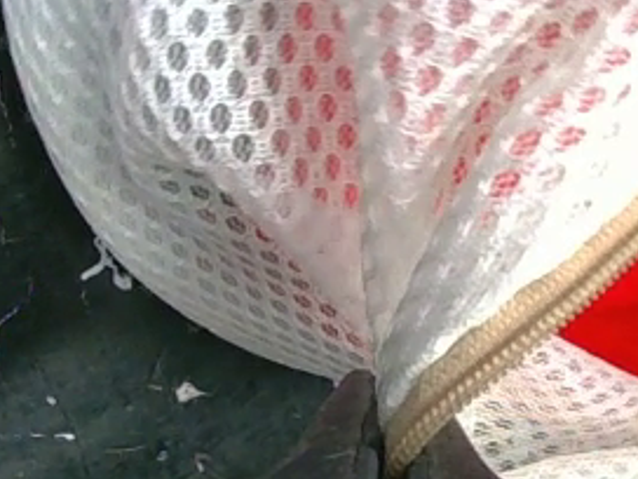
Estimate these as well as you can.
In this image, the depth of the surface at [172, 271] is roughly 16.0 cm.
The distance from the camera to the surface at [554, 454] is 16.6 cm.
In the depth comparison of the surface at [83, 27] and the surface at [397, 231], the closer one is the surface at [397, 231].
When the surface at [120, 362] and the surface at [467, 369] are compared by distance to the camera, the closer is the surface at [467, 369].
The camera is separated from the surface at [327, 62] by 12.2 cm.
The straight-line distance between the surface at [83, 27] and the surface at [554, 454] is 9.9 cm.
